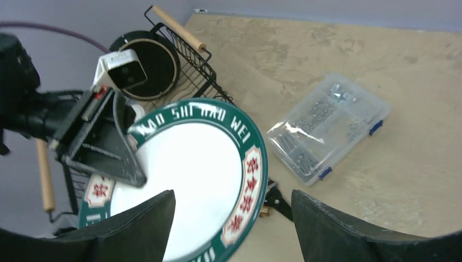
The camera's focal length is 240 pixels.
From the jaws, how far left or right is the dish rack near x=206, y=84 (inches)? Tell me briefly.
Around 2.0 in left.
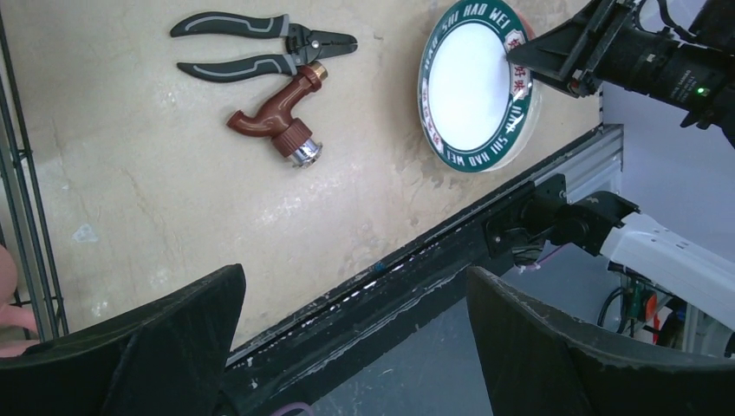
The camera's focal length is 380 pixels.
From the jaws, how far left or right is the brown tap fitting near x=274, y=125 (inches)? Tell me briefly.
Around 3.4 in left.
